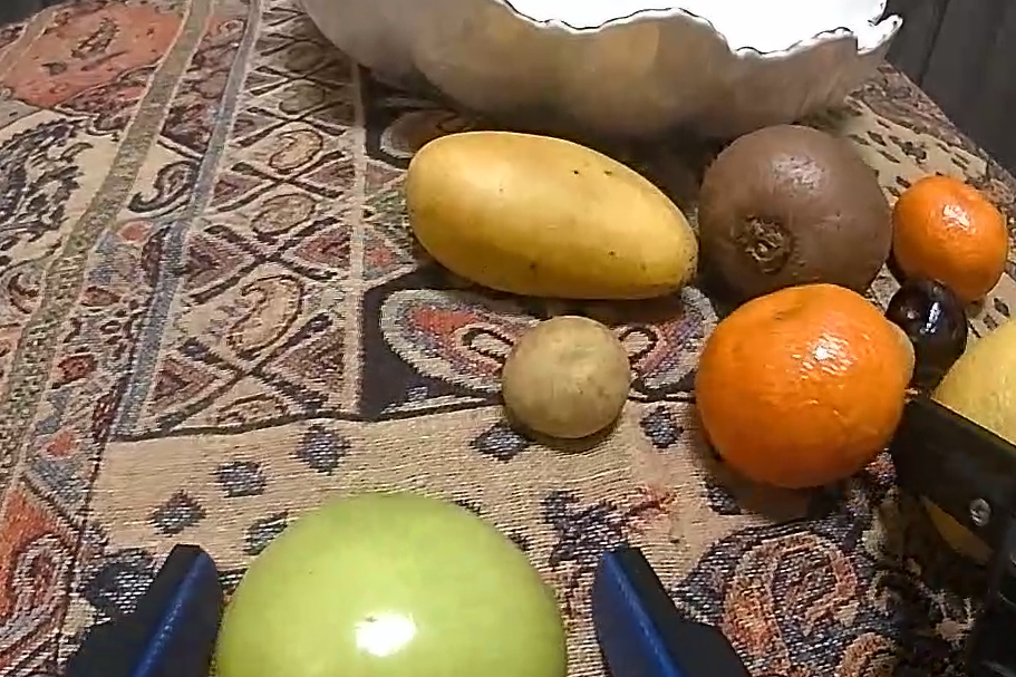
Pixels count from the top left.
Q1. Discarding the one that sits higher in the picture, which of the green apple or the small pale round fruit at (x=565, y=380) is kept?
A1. the green apple

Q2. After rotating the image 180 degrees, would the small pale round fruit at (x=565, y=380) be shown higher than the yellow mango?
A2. yes

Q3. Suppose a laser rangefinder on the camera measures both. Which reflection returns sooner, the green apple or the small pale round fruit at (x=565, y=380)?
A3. the green apple

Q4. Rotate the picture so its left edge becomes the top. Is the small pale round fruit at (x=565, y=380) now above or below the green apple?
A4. below

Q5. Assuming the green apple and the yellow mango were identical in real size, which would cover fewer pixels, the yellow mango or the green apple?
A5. the yellow mango

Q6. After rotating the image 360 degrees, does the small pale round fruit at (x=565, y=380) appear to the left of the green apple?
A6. no

